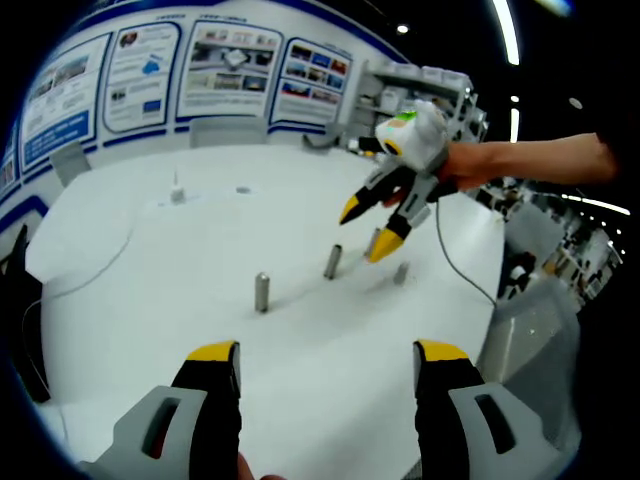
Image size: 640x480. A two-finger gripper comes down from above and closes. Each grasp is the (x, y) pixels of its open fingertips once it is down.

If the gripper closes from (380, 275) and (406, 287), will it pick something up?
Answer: No

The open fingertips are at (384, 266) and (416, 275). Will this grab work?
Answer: Yes

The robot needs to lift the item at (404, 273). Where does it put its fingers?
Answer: [[389, 268], [412, 278]]

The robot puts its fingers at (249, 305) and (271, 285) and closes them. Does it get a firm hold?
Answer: Yes

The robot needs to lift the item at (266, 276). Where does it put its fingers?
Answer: [[251, 303], [270, 287]]

